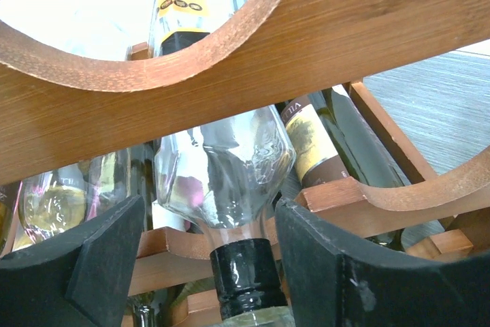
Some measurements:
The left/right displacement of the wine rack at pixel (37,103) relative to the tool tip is 3.8 centimeters left.
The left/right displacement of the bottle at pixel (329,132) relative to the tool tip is 10.3 centimeters right.
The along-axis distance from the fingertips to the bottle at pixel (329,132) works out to 10.2 centimeters.
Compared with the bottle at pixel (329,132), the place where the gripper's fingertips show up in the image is lower.
